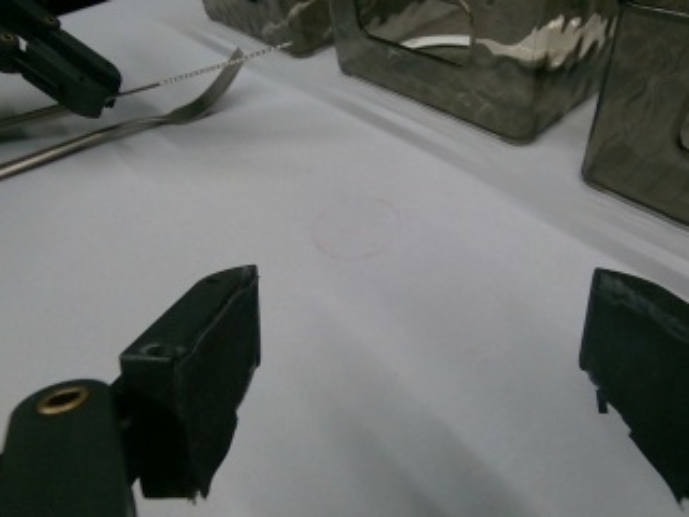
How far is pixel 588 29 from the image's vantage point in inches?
8.25

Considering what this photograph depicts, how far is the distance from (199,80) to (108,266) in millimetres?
177

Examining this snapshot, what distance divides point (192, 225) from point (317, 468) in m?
0.14

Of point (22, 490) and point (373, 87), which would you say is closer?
point (22, 490)

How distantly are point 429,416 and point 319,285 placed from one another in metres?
0.07

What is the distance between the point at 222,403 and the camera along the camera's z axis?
0.08 m

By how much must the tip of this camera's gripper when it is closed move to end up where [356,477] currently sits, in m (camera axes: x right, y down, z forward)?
(-0.012, 0.057, 0.024)

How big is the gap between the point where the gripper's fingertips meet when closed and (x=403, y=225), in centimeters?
9.6

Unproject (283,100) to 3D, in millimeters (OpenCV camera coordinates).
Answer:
(-38, -100, 299)

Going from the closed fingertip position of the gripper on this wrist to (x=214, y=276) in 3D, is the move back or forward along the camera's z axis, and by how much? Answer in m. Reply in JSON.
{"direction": "back", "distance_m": 0.021}

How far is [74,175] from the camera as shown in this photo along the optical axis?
0.905ft

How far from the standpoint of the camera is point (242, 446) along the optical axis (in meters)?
0.15

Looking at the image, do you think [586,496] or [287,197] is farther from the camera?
[287,197]

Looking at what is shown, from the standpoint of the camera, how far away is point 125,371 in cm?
6.5

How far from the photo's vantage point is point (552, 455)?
0.13 meters

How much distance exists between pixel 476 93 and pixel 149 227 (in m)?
0.17

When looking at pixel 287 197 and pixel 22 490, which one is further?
pixel 287 197

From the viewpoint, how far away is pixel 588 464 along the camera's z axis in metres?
0.13

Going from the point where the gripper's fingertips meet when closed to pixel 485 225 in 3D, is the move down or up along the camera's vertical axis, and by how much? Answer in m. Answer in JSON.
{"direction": "up", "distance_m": 0.021}

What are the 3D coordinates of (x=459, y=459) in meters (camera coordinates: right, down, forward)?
(0.034, 0.058, 0.133)

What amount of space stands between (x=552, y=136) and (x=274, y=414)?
0.613ft

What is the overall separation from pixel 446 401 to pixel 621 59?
0.448 feet

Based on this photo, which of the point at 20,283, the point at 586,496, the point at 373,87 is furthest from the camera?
the point at 373,87

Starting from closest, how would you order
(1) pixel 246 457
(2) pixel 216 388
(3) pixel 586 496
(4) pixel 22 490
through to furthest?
1. (4) pixel 22 490
2. (2) pixel 216 388
3. (3) pixel 586 496
4. (1) pixel 246 457

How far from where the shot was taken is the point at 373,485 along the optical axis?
133 mm

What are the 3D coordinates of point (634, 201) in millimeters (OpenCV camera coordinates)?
(122, -24, 189)

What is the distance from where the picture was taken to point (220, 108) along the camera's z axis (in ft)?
1.00
